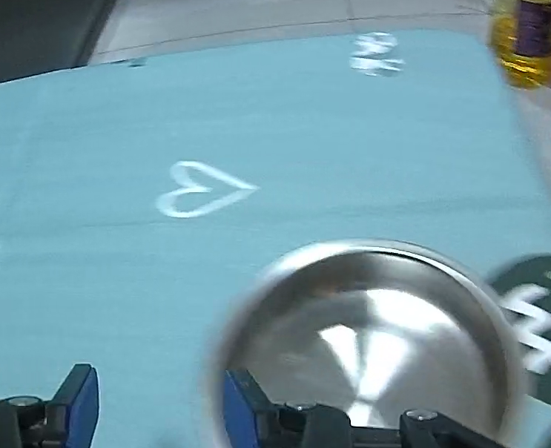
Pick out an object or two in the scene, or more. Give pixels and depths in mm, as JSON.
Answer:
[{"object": "steel bowl", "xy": [368, 346], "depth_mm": 230}]

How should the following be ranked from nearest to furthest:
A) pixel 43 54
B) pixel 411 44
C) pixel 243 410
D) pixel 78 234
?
pixel 243 410 < pixel 78 234 < pixel 411 44 < pixel 43 54

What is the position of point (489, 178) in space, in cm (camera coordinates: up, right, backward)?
(2.5, 11.7, -28.4)

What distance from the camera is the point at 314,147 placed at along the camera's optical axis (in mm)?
315

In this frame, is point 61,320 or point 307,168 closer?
point 61,320

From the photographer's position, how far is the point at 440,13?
1344mm

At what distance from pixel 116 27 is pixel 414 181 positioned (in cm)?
144.3

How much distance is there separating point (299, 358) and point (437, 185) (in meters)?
0.121

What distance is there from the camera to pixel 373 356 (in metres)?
0.227

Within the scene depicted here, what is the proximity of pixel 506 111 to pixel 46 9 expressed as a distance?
1.150m

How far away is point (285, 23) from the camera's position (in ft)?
4.530

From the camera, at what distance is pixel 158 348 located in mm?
244

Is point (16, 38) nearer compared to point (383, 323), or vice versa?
point (383, 323)

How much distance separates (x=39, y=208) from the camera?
313mm

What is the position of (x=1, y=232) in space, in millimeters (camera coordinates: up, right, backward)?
(-4, -165, -304)

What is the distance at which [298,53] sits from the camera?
0.377m

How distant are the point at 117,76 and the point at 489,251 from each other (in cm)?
28.7

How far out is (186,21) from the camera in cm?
145.8
